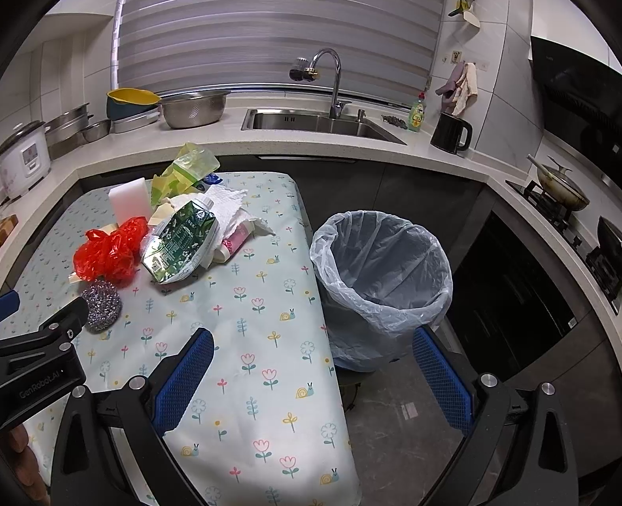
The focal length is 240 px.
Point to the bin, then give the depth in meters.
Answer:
(382, 281), 0.581 meters

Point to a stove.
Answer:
(554, 212)

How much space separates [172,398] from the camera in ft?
0.215

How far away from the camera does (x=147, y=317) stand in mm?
260

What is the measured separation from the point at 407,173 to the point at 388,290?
0.427m

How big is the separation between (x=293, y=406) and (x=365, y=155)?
666mm

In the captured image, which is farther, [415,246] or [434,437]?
[434,437]

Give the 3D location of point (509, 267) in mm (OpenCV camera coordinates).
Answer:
(790, 50, 742)

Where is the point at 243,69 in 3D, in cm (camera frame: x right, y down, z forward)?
(-32.0, -87.4, 89.3)

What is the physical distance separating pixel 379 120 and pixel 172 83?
3.492 feet

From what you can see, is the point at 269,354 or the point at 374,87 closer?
the point at 269,354

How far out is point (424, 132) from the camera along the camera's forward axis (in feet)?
3.721

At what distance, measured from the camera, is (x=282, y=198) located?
0.501 meters

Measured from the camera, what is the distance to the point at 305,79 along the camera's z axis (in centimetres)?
72.8

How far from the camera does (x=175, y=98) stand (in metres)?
0.685

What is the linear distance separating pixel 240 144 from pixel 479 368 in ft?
4.323

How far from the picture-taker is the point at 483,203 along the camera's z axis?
0.852 meters

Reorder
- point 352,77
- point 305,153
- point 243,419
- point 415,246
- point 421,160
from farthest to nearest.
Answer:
point 352,77 → point 421,160 → point 305,153 → point 415,246 → point 243,419

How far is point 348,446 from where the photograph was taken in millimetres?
187
